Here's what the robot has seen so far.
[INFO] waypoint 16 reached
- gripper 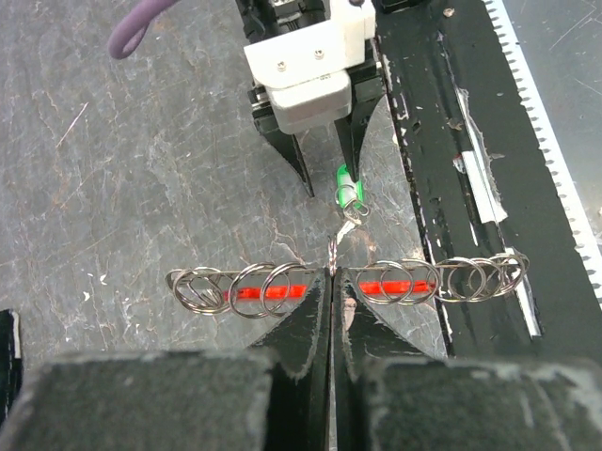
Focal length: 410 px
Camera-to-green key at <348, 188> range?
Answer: About 37.9cm.
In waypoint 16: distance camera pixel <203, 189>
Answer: About 44.0cm.
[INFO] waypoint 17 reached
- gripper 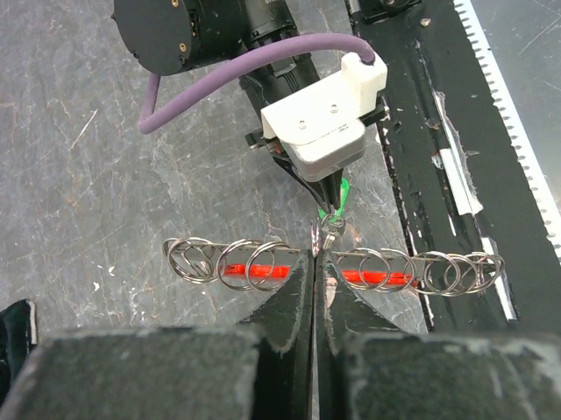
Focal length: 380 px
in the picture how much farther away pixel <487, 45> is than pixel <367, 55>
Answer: About 18.9cm.
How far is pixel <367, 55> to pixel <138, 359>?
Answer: About 18.5cm.
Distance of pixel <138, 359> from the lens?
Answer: About 3.4cm.
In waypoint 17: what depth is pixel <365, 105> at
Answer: About 20.0cm.
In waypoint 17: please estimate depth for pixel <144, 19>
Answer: About 21.5cm.
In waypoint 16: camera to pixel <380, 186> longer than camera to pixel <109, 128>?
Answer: No.
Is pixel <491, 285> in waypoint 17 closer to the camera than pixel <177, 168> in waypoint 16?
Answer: Yes.
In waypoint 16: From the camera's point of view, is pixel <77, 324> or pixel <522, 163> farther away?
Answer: Pixel <77, 324>.
